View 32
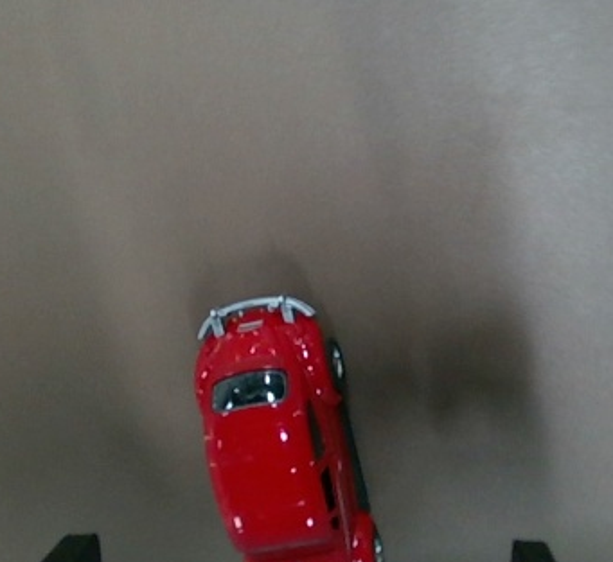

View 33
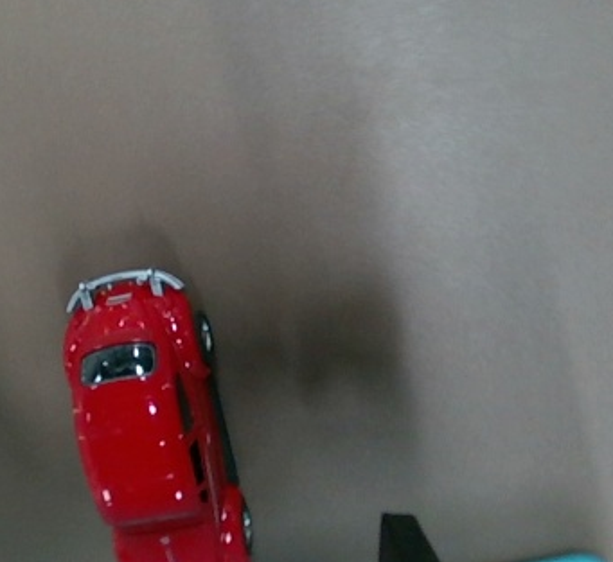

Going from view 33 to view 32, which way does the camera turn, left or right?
Left.
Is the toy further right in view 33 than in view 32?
No.
